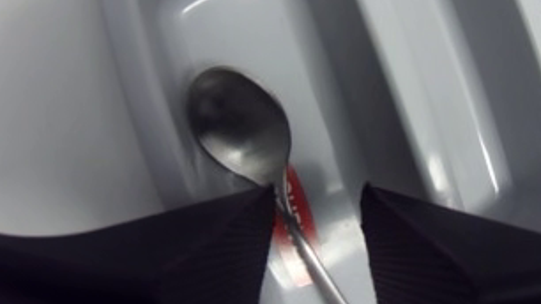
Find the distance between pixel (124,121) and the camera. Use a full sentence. From where the picture was taken, pixel (124,121) is about 0.132 m away.
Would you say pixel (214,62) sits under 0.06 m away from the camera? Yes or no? no
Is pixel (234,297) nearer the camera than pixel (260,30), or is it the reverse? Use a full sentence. Looking at pixel (234,297) and pixel (260,30), the camera sits closer to pixel (234,297).
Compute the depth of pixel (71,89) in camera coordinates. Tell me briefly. By my estimate, pixel (71,89) is 0.130 m from the camera.
